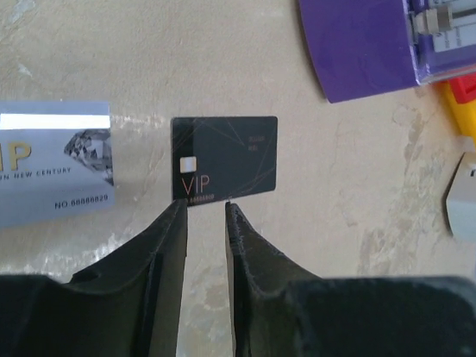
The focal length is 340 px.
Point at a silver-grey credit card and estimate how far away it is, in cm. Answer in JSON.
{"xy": [24, 163], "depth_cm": 14.6}
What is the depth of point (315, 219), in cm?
28.0
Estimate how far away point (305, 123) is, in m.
0.259
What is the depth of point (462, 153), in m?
0.481
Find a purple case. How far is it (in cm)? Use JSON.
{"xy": [391, 21], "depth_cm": 20.2}
